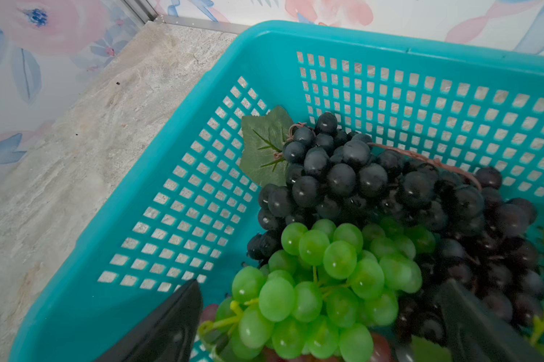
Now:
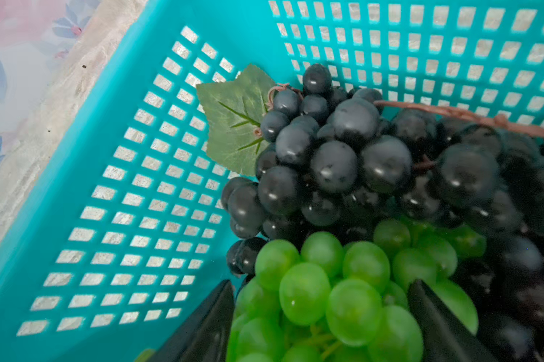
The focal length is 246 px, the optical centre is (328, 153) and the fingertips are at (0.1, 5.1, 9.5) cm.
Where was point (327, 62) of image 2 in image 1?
[334, 111]
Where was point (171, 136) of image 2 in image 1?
[218, 150]
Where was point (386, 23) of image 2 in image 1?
[378, 94]
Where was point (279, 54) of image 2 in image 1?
[298, 101]
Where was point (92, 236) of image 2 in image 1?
[157, 215]
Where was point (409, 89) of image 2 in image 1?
[390, 137]
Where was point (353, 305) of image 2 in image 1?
[341, 254]
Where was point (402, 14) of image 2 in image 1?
[388, 91]
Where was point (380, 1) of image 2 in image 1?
[374, 81]
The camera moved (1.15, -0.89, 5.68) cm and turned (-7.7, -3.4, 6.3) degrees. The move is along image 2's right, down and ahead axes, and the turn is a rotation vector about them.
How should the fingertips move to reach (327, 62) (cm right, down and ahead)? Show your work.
Same point in image 1: (334, 111)
Lens distortion: small, but non-square pixels can throw off triangulation
Depth ≈ 16.0 cm
Right of the camera ≈ -0.1 cm
Down from the camera ≈ -5.6 cm
Offset = (right, down, depth) - fingertips = (-0.1, -5.6, 16.0) - (0.1, 5.1, 9.5) = (-0.2, -10.7, 6.5) cm
Between the fingers? no
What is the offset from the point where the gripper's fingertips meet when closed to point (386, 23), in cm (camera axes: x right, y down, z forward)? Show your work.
Same point in image 1: (378, 94)
Lens distortion: small, but non-square pixels can throw off triangulation
Depth ≈ 12.3 cm
Right of the camera ≈ 3.0 cm
Down from the camera ≈ -6.1 cm
Offset = (right, down, depth) - fingertips = (3.0, -6.1, 12.3) - (0.1, 5.1, 9.5) = (2.9, -11.2, 2.8) cm
Between the fingers? no
